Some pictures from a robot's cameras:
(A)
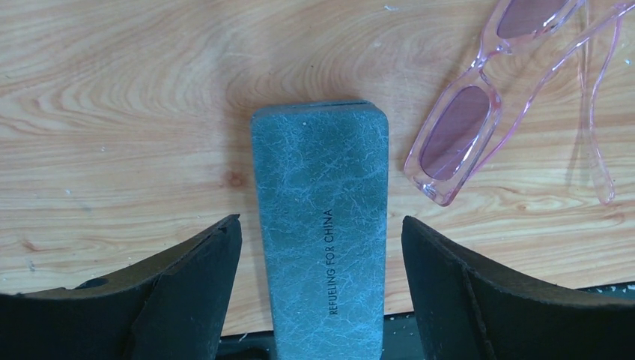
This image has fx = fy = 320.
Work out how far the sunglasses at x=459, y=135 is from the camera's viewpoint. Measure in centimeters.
19.2 cm
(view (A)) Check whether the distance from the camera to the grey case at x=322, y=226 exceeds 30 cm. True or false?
false
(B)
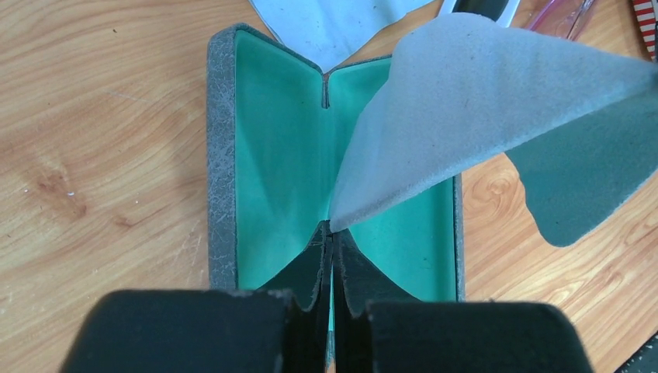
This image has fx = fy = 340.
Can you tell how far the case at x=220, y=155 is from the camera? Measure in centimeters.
12.7 cm
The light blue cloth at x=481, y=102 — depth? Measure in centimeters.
7.6 cm
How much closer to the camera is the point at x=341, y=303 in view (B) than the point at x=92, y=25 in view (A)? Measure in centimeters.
8.7 cm
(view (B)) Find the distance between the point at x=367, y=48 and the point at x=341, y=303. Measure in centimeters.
17.0 cm
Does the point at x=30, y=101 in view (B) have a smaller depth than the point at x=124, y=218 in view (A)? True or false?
true
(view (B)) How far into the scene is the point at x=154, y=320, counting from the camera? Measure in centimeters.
3.2 cm
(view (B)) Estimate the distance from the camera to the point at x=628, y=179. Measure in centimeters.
6.9 cm
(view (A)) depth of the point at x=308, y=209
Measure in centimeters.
16.1 cm
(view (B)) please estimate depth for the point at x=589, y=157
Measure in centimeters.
7.4 cm
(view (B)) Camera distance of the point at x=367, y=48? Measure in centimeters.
20.0 cm
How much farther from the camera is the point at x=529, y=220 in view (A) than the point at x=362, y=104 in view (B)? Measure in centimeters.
4.1 cm
